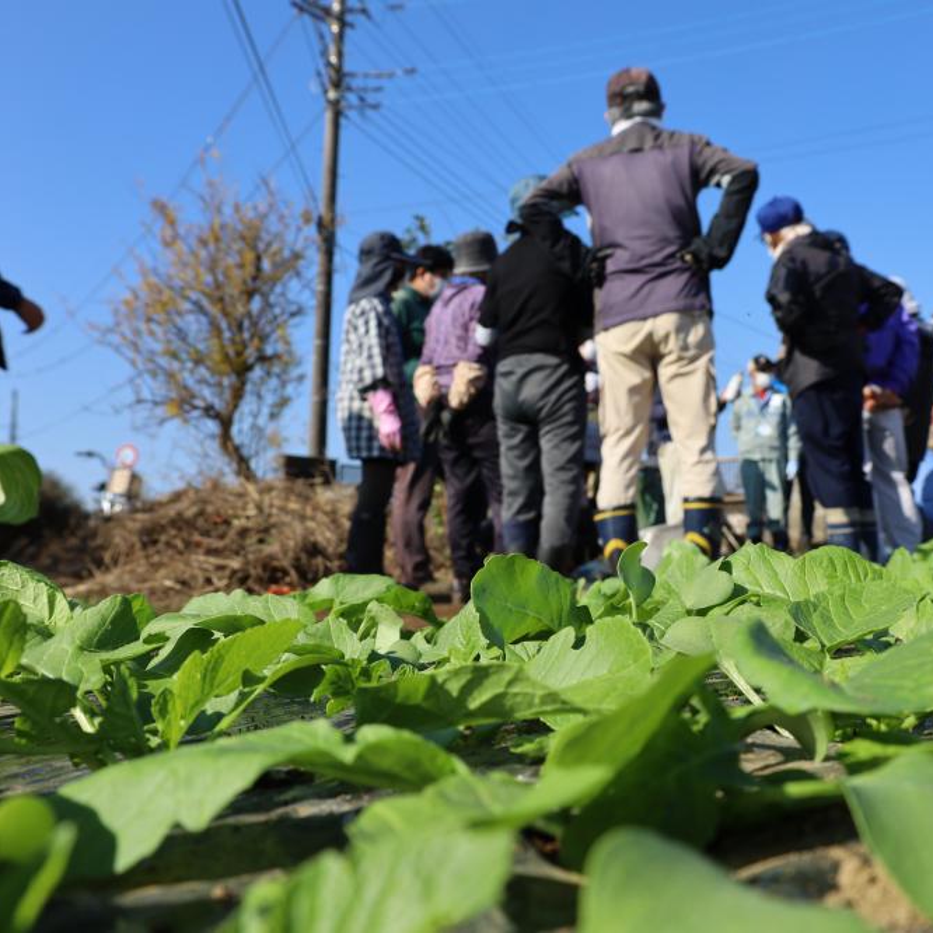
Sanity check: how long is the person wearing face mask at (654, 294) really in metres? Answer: ~1.67 m.
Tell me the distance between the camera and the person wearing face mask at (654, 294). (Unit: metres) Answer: ~4.24 m.
